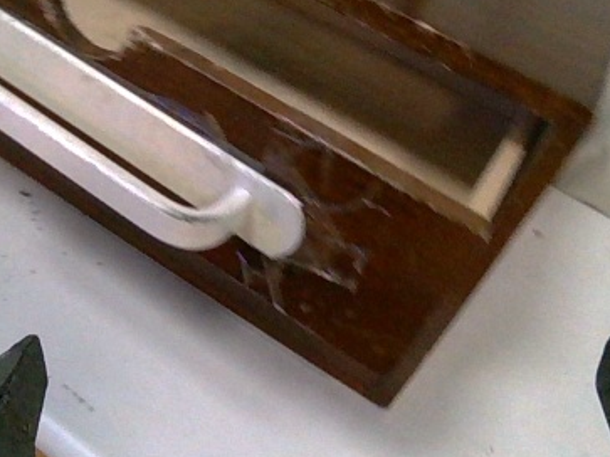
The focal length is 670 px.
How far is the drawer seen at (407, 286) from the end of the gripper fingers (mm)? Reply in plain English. The drawer seen at (407, 286) lies roughly 135 millimetres from the fingertips.
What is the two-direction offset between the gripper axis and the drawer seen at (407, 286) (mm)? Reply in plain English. The in-plane displacement from the gripper axis to the drawer seen at (407, 286) amounts to 44 millimetres to the right and 69 millimetres down.
